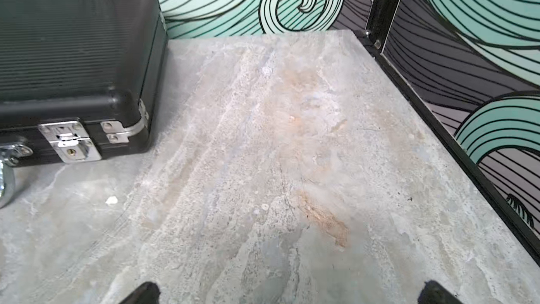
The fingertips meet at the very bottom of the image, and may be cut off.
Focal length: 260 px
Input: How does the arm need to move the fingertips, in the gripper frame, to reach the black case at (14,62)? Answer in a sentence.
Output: In gripper coordinates, the offset from the fingertips to the black case is 0.217 m to the left, 0.052 m up and 0.150 m forward.
